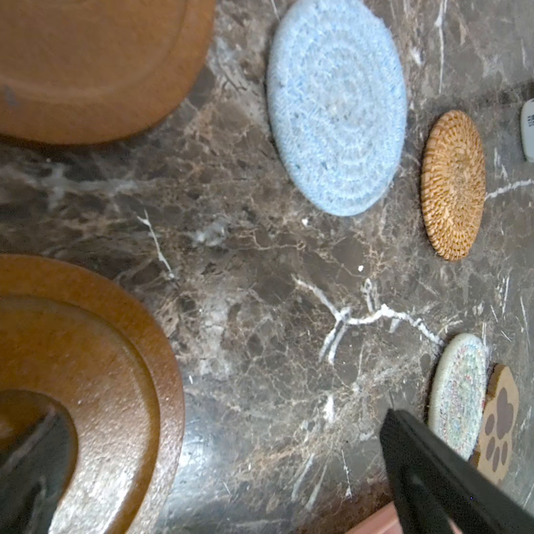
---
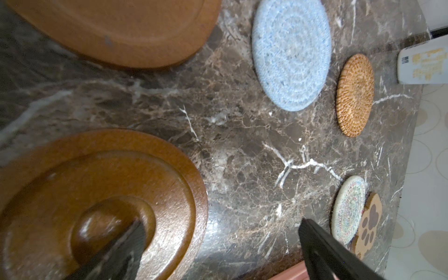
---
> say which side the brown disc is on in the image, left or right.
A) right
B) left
B
